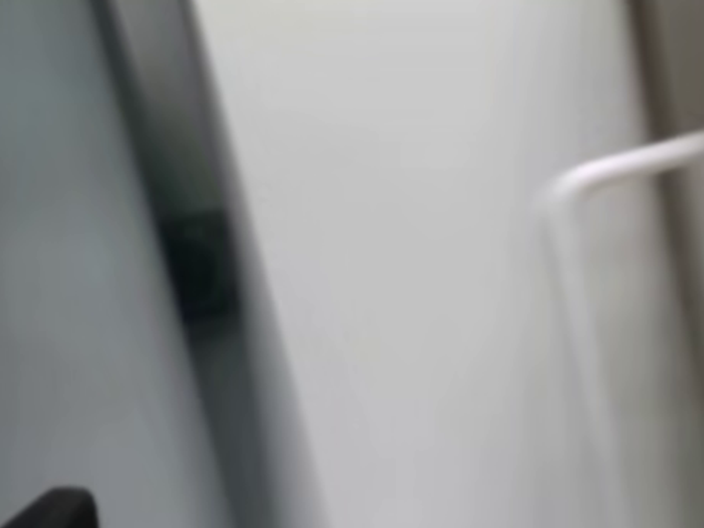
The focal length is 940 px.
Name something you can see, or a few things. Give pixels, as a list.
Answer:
- white handle (627,167)

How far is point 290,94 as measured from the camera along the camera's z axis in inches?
9.23

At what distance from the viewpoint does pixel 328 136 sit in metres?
0.236

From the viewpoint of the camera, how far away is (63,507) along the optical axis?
0.112 m

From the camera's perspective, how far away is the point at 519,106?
230 millimetres
